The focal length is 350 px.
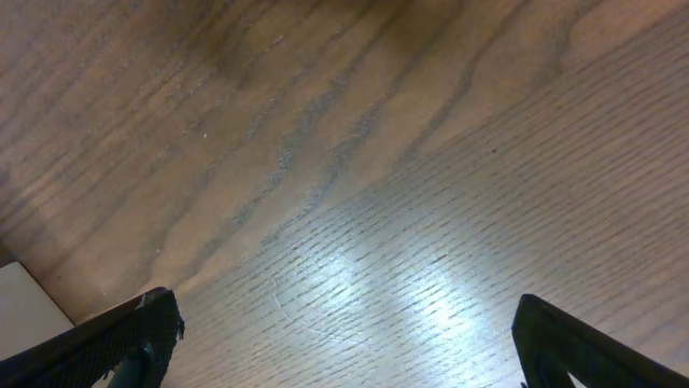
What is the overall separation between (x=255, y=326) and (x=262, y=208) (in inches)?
2.86

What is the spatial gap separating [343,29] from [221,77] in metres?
0.057

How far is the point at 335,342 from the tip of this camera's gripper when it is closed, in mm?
115

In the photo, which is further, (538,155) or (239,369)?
(239,369)

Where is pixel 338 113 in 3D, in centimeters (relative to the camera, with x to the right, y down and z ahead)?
(-0.1, -3.5, 15.5)

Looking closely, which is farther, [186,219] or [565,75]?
[186,219]

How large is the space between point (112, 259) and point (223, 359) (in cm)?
8.5

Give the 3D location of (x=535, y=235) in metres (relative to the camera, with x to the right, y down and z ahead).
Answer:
(0.095, 0.021, 0.170)

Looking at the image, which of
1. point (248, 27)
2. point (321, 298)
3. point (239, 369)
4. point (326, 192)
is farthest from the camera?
point (239, 369)

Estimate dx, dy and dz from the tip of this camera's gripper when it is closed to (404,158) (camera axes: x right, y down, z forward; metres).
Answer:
(0.029, -0.050, 0.066)

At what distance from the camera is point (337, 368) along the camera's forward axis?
0.205 m

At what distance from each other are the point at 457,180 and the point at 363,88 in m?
0.060

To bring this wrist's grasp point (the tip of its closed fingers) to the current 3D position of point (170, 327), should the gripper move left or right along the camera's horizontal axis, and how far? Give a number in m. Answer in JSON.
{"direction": "left", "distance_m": 0.046}

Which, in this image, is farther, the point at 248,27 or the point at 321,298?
the point at 321,298

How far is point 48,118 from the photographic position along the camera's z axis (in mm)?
162

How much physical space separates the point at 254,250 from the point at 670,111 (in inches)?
7.84

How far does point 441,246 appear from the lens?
0.574ft

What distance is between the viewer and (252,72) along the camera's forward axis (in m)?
0.151

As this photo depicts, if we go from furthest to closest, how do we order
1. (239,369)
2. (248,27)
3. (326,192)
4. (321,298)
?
(239,369), (321,298), (326,192), (248,27)

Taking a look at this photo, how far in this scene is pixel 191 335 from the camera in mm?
202

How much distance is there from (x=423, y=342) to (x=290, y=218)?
4.07 inches

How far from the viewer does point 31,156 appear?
169 millimetres

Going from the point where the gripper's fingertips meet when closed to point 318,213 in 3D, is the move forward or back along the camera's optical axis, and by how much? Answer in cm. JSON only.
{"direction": "forward", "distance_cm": 7.7}

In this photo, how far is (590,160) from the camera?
0.515 feet

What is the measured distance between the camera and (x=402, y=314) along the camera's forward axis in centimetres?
19.0

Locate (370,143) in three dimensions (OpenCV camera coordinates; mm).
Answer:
(13, -22, 159)

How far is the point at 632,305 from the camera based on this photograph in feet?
0.595
